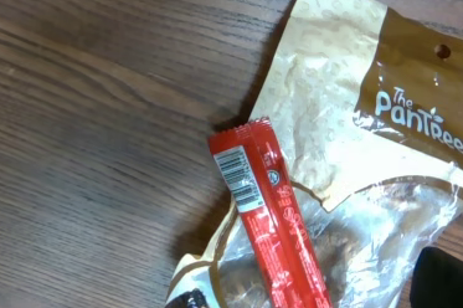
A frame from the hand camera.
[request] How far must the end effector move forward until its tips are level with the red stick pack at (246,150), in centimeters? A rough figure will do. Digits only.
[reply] 11
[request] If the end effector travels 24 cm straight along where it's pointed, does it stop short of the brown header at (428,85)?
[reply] no
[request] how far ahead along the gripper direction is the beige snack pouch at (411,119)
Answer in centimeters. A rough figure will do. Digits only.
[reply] 10
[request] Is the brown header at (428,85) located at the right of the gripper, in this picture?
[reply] yes
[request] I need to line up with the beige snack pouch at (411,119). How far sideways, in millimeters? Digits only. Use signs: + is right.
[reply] +106
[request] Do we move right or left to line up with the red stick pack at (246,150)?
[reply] right
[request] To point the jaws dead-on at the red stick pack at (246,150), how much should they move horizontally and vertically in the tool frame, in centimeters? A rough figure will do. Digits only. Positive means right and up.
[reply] (+3, -3)
